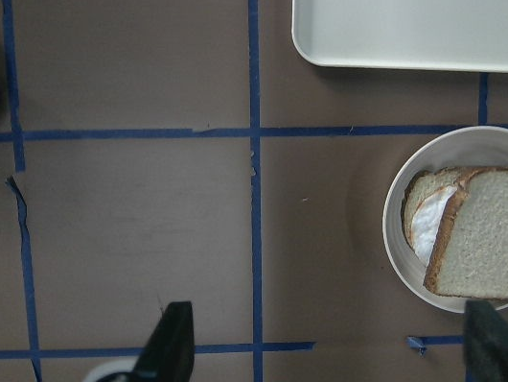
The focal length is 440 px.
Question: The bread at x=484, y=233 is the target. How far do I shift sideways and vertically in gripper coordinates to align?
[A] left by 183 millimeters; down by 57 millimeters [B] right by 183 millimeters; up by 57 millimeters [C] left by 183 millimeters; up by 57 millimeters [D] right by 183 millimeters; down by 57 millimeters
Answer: D

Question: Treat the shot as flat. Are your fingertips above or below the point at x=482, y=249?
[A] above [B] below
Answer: B

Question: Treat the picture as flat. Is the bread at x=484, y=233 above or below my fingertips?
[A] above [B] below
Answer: A

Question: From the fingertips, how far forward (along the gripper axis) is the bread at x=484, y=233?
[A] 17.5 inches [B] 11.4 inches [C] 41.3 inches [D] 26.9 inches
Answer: B

